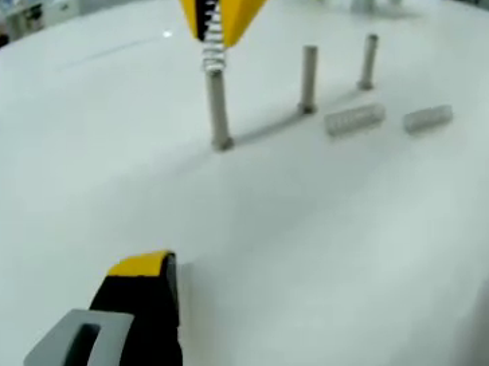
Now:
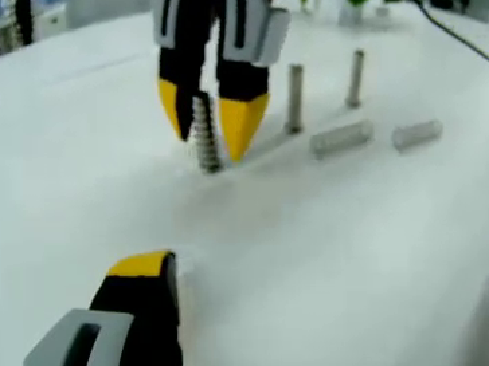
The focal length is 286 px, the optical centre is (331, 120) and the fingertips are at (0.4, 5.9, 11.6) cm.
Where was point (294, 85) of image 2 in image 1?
[309, 64]
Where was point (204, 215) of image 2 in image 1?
[211, 202]
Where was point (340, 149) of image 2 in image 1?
[352, 130]
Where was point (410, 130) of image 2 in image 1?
[421, 114]
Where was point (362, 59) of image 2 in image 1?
[375, 43]
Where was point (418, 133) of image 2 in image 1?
[429, 117]
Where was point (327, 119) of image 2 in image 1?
[339, 101]
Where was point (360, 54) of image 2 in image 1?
[374, 38]
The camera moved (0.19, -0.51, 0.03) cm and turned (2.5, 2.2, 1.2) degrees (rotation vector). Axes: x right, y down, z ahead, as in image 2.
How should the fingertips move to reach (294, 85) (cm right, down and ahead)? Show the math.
Match in image 1: (309, 64)
Lens distortion: small
Corrected for the turn = (309, 64) rotated by (-2.5, -2.2, -1.2) degrees = (297, 77)
Shift in y = 77 − 85 = -8 px, too small to triangulate
Estimated depth ≈ 22.3 cm
Right of the camera = (x − centre x) × depth / focal length = (294 − 331) × 22.3 / 286 = -2.9 cm
Down from the camera = (y − centre y) × depth / focal length = (85 − 120) × 22.3 / 286 = -2.7 cm
Offset = (right, down, depth) − fingertips = (-2.9, -2.7, 22.3) − (0.4, 5.9, 11.6) = (-3.3, -8.6, 10.7) cm
If I closed now, would that point be between the fingertips? no
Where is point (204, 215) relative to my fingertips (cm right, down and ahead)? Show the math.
Match in image 1: (211, 202)
Lens distortion: too large to triangulate
Estimated depth ≈ 15.4 cm
Right of the camera ≈ -7.7 cm
Down from the camera ≈ 5.8 cm
Offset = (right, down, depth) − fingertips = (-7.7, 5.8, 15.4) − (0.4, 5.9, 11.6) = (-8.1, -0.1, 3.8) cm
If I closed now, would that point be between the fingertips? no
